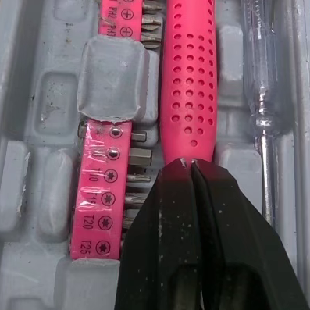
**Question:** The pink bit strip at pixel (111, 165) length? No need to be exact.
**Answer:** 4 centimetres

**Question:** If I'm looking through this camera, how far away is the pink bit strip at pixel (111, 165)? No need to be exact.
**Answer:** 10 centimetres

